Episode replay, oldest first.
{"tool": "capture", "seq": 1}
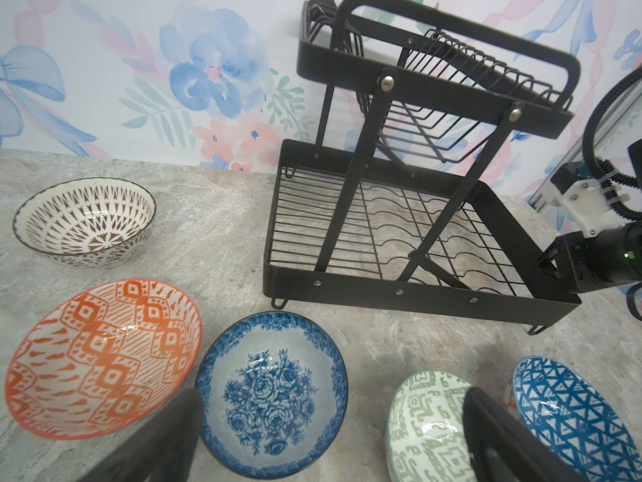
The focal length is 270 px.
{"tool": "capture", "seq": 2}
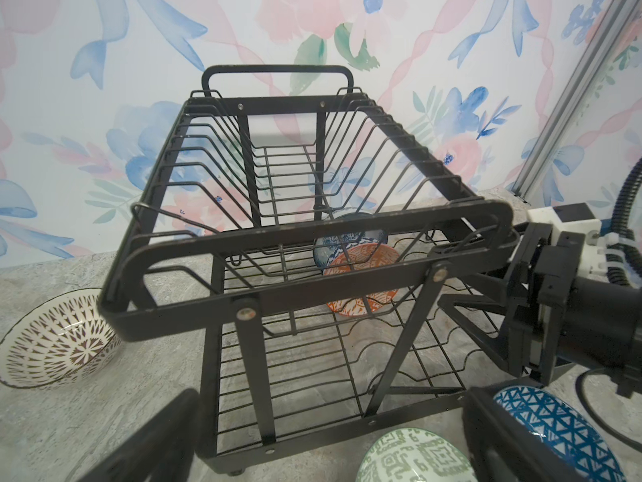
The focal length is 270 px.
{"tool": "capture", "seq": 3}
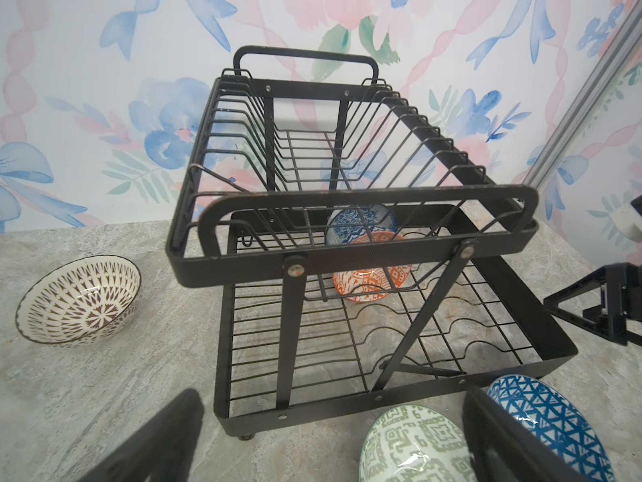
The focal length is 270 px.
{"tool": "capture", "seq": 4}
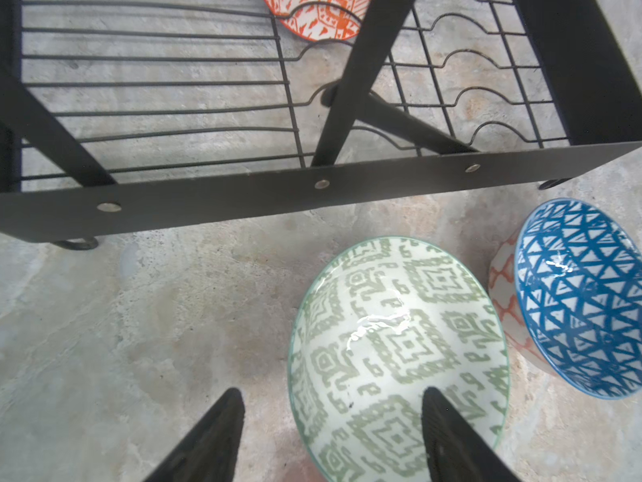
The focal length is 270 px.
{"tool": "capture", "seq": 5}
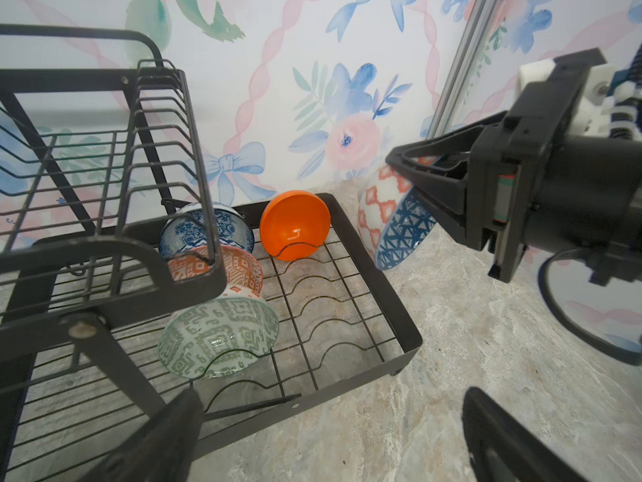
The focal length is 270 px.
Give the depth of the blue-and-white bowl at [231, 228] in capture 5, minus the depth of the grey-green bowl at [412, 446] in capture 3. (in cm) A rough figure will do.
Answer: 8 cm.
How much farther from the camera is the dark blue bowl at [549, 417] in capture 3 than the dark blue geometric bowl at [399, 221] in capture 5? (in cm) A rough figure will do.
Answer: 10 cm.
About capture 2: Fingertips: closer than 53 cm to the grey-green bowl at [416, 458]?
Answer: Yes.
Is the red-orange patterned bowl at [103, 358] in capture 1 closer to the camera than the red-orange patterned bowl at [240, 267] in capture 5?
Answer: Yes.
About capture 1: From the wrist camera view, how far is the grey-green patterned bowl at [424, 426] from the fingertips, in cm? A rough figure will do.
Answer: 22 cm.
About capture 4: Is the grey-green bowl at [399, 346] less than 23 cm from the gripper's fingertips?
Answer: Yes.
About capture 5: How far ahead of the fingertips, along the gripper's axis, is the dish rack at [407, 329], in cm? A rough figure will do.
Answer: 19 cm.
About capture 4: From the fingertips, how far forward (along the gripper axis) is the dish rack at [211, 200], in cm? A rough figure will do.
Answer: 7 cm.
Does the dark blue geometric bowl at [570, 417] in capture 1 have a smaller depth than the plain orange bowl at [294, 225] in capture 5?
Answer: Yes.
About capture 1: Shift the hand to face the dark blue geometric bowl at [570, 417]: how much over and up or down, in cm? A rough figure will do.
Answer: Right 26 cm, down 20 cm.
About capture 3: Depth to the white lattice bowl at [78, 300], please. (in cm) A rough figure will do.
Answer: 34 cm.
